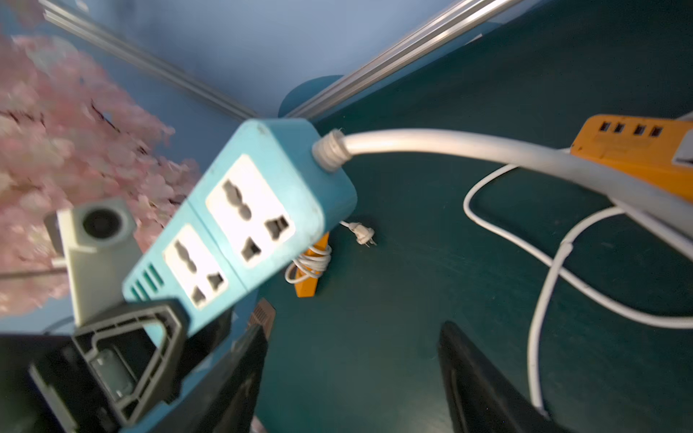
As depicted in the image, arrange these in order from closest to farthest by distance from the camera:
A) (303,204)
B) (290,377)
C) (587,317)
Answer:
(303,204) < (587,317) < (290,377)

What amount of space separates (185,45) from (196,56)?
0.031m

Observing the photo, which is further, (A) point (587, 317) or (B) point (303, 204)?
(A) point (587, 317)

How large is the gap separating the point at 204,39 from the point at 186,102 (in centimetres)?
20.4

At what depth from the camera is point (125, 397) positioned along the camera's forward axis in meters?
0.147

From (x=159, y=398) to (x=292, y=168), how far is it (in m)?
0.164

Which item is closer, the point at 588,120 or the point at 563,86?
the point at 588,120

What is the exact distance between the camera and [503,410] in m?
0.063

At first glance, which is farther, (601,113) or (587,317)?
(601,113)

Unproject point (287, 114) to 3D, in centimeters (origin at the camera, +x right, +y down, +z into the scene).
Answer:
(-16.9, -27.3, 68.4)

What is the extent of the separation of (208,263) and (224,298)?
0.69 inches

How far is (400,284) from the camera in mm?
382

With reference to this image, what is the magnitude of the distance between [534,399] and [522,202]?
0.189 meters

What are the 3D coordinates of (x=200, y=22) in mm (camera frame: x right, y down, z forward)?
(-307, -379, 491)

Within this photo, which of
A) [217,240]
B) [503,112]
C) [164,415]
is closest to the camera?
[217,240]

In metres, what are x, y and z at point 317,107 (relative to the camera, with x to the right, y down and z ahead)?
(-0.071, -0.253, 0.594)

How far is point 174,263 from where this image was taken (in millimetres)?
124

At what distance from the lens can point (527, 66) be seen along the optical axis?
1.069ft

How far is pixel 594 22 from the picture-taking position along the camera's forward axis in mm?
282

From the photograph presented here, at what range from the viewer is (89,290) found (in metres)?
0.149

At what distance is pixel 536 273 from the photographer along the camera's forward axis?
0.266 meters

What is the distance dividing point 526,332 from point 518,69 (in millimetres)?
319

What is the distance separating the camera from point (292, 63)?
0.549 m
